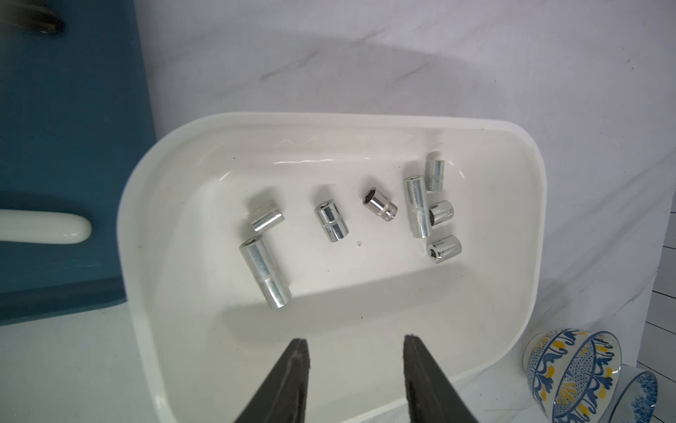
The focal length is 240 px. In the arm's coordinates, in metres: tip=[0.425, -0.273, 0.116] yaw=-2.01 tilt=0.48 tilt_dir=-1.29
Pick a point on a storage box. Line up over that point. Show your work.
Storage box: at (329, 322)
Where the gripper would land: (302, 264)
Gap right in the picture ≈ 0.022 m
Gap up in the picture ≈ -0.051 m
Picture right, in the arm's axes = (cos(yaw), sin(yaw)) = (cos(-2.01), sin(-2.01)) = (-0.425, -0.905)
Picture up, in the arm's axes = (-sin(yaw), cos(yaw)) = (0.905, -0.425)
Move = gap right * picture right + gap up * picture up = 0.022 * (-0.425, -0.905) + (-0.051) * (0.905, -0.425) = (-0.056, 0.002) m
Goal = tip + move = (0.425, -0.273) + (-0.056, 0.002) = (0.369, -0.271) m
Distance to move = sqrt((-0.056)^2 + 0.002^2) = 0.056 m
Already lined up (within 0.02 m)? 0.056 >= 0.02, so no
